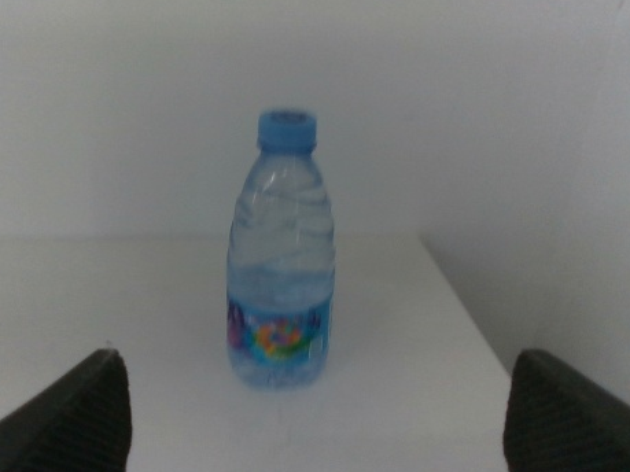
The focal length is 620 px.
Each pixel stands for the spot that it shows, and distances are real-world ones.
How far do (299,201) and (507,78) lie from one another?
0.291m

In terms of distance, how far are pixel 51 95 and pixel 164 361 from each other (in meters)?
0.241

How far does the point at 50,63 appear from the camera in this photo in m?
0.482

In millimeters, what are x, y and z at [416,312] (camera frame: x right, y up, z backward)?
(80, -60, -494)

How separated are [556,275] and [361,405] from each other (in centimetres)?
33.5

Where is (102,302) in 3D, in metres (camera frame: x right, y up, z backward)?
(-0.164, -0.051, -0.474)

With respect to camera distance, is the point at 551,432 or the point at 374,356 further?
the point at 374,356

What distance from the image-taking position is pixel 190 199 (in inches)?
21.82

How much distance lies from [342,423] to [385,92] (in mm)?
289

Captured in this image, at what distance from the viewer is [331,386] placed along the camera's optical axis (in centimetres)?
40.4

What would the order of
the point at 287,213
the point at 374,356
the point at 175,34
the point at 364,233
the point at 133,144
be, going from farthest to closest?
the point at 364,233, the point at 133,144, the point at 175,34, the point at 374,356, the point at 287,213

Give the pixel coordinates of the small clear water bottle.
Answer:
(283, 253)

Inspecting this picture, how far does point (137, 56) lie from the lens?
1.606ft

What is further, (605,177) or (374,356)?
(605,177)

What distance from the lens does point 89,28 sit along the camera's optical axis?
1.556 ft

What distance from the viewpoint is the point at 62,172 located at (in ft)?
1.719

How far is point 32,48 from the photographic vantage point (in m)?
0.475

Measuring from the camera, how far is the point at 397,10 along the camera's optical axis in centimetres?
50.6
